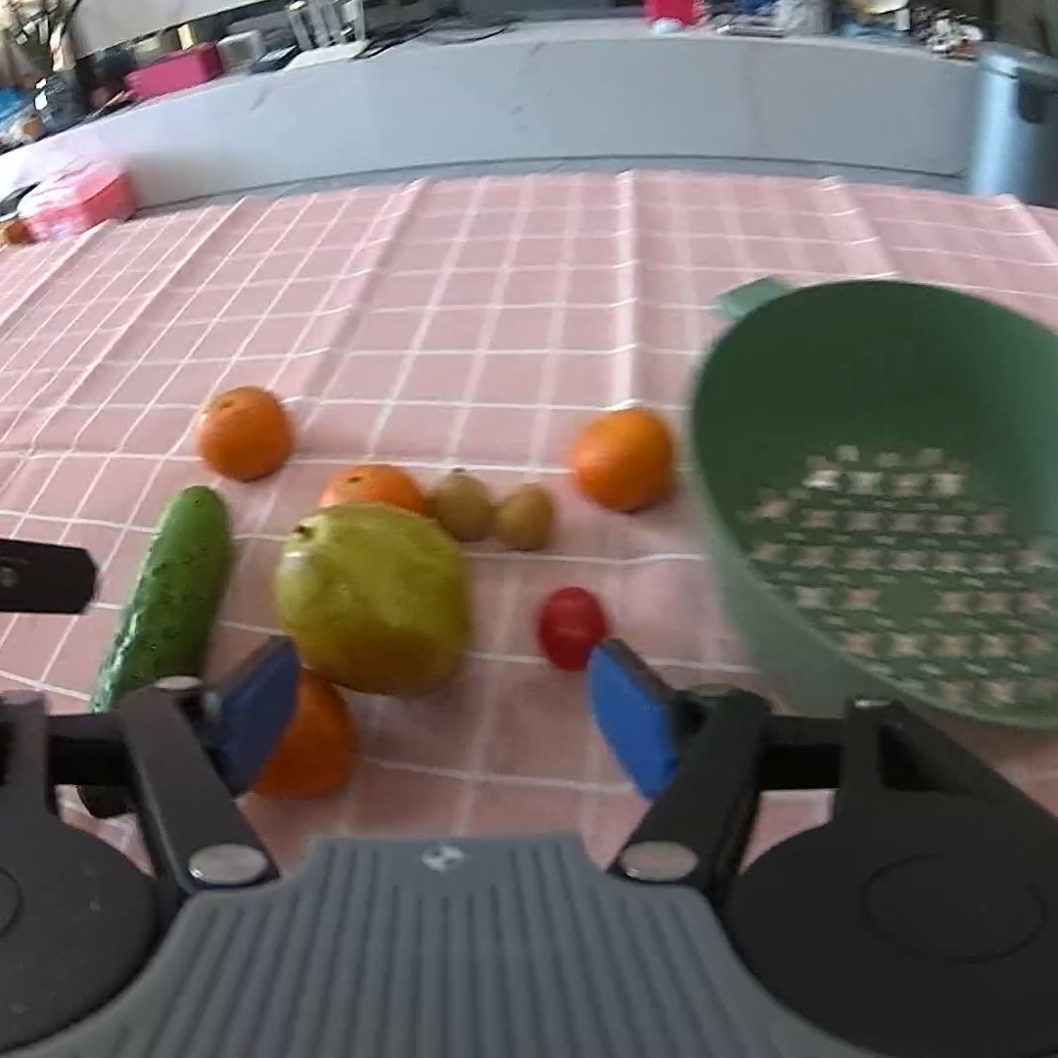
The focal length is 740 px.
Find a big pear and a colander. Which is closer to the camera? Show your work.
Big pear: at (375, 598), depth ≈ 21.1 cm
Colander: at (947, 504), depth ≈ 26.0 cm
Comparison: 21.1 < 26.0
Closer to the camera: big pear
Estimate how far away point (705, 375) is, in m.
0.227
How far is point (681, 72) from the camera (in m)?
1.388
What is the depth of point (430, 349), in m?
0.398
